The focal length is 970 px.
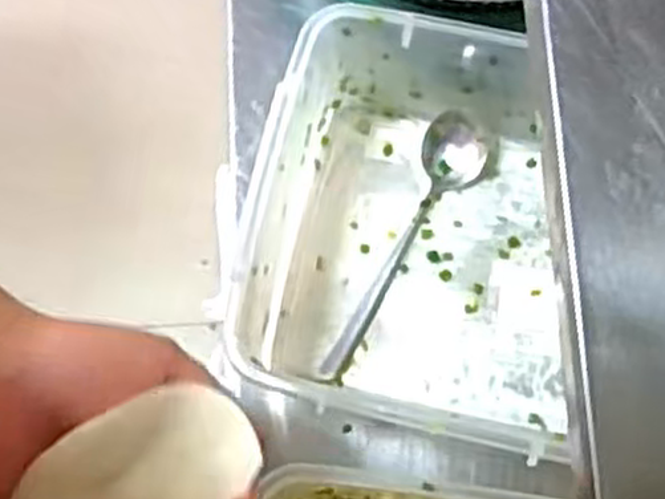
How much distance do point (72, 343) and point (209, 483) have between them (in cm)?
8.4

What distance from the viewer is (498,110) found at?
65.1 centimetres

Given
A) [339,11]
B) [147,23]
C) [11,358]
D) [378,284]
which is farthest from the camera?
[147,23]

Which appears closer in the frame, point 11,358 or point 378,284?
point 11,358

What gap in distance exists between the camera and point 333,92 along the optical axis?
65.8cm

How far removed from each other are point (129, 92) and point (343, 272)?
1006 mm

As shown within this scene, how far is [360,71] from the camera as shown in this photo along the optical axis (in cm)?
63.5

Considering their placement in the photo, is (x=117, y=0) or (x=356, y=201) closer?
(x=356, y=201)

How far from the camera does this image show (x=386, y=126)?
2.210ft

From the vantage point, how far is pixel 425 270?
641mm

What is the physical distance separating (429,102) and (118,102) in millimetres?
999

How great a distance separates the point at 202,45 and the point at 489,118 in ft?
3.253

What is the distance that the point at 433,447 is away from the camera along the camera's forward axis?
2.031 feet

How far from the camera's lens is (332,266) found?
65.1 cm

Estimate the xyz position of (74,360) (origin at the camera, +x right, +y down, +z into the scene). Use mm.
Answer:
(-104, 45, 406)

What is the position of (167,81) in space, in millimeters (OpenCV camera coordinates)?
(-259, -266, 1563)

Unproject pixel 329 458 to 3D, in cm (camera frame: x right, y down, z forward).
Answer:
(-0.1, 13.2, 62.1)

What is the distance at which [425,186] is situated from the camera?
65.9 cm

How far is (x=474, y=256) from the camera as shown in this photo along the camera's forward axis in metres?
0.644

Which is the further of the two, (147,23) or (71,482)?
(147,23)

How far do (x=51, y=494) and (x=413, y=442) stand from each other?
270 mm

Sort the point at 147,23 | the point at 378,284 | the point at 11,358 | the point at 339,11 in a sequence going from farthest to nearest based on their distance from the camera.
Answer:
the point at 147,23 → the point at 378,284 → the point at 339,11 → the point at 11,358

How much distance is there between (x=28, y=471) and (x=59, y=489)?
14 mm
